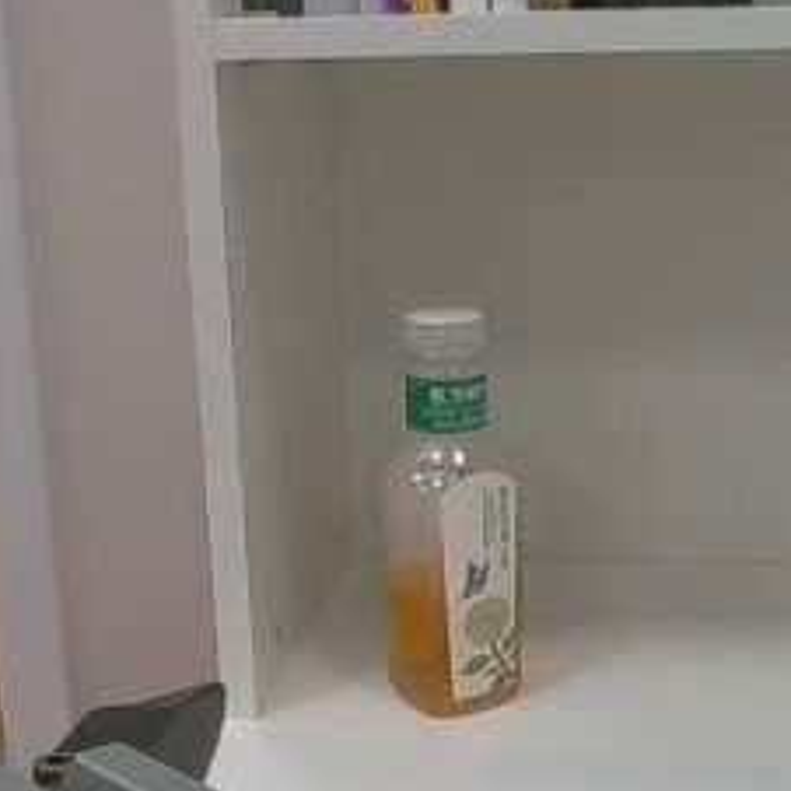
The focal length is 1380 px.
How wide does the bottle at (453, 512) measure, in cm?
Answer:
6.5 centimeters
What would the bottle at (453, 512) measure tip to tip, in cm?
Answer:
20.7 centimeters
